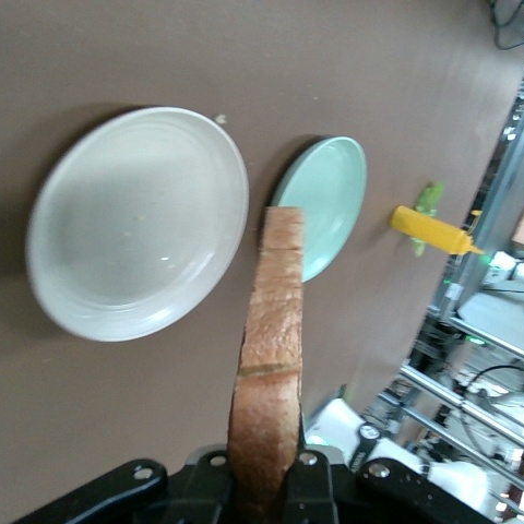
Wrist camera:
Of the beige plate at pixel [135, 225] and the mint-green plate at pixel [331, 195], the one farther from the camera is the mint-green plate.
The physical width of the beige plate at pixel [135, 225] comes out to 19.4 cm.
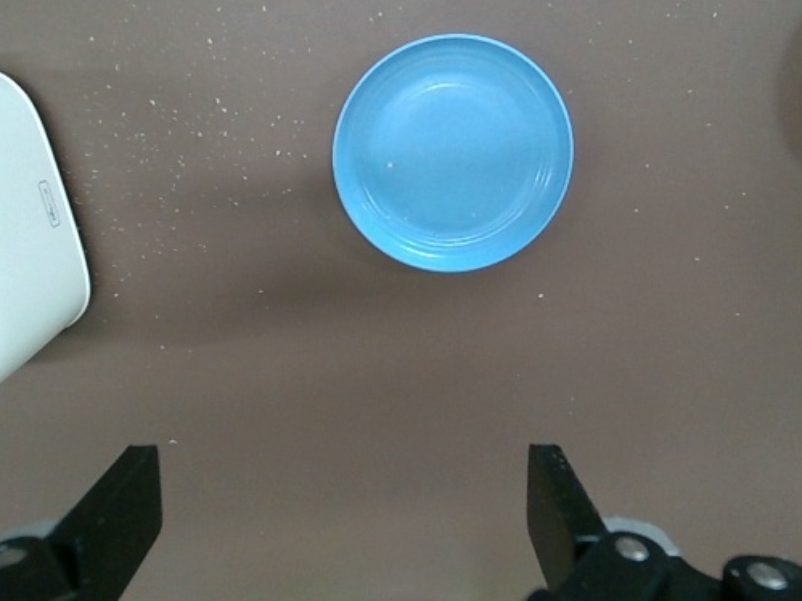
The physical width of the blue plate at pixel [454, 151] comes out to 19.7 cm.
